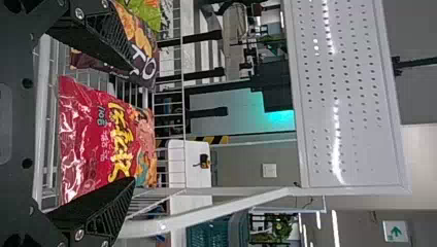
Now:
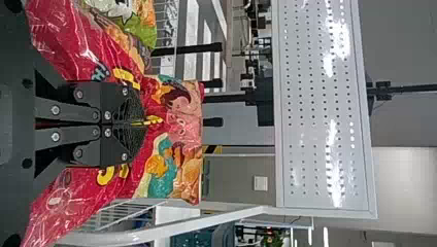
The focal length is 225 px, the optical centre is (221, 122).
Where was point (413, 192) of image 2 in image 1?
[425, 169]
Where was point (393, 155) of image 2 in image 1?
[402, 133]
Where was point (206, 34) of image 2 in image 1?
[202, 25]
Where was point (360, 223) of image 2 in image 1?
[372, 204]
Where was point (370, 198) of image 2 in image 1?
[401, 171]
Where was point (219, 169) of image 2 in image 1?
[226, 159]
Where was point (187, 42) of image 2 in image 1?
[183, 34]
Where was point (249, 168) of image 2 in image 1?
[258, 156]
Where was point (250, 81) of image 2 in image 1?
[250, 71]
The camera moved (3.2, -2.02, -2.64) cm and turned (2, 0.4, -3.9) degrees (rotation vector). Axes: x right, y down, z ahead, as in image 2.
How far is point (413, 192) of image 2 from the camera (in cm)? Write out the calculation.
Same point in image 1: (425, 169)
Lens distortion: small
With the camera's turn undone = (425, 169) rotated by (-2, -0.4, 3.9) degrees = (420, 191)
Shift in x = 420 - 413 = 7 px, too small to triangulate
Estimated depth ≈ 179.3 cm
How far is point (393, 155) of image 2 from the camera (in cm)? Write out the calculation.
Same point in image 1: (402, 133)
Lens distortion: small
With the camera's turn undone = (402, 133) rotated by (-2, -0.4, 3.9) degrees = (399, 153)
Shift in x = 399 - 393 = 6 px, too small to triangulate
Estimated depth ≈ 187.1 cm
